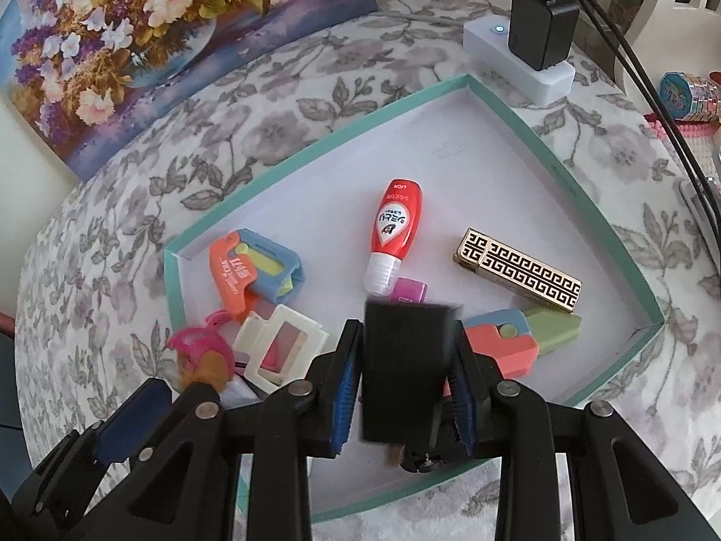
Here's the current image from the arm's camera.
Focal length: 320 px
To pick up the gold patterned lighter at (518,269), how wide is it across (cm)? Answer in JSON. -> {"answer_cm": 2.0}
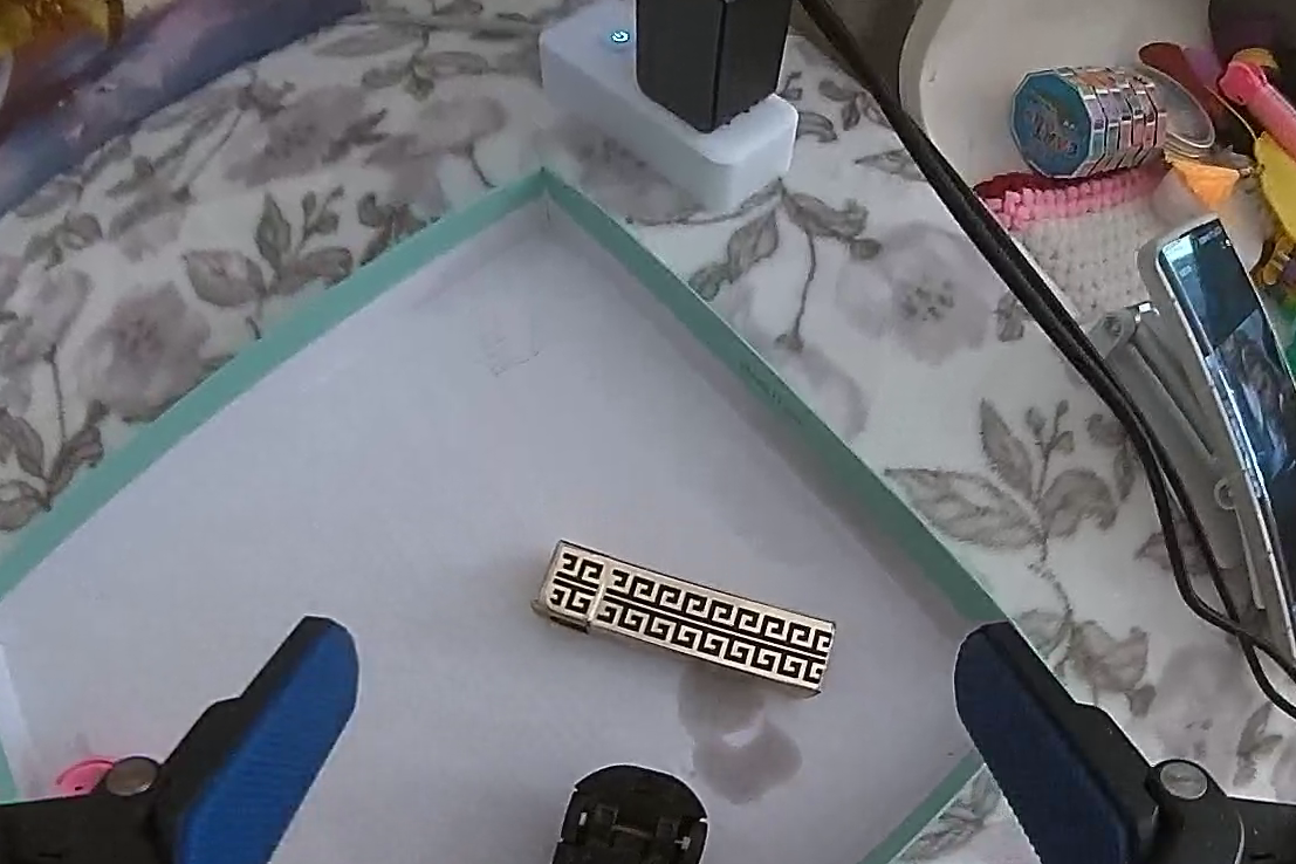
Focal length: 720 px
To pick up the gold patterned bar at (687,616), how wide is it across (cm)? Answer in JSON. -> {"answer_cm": 2.0}
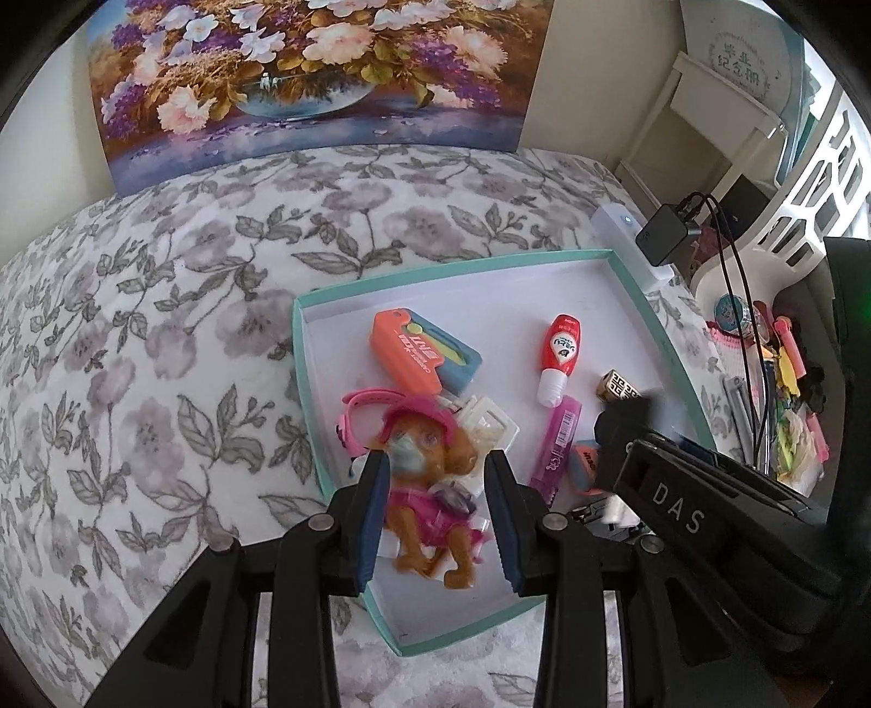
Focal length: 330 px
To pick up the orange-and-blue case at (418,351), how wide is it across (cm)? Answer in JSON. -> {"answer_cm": 6.9}
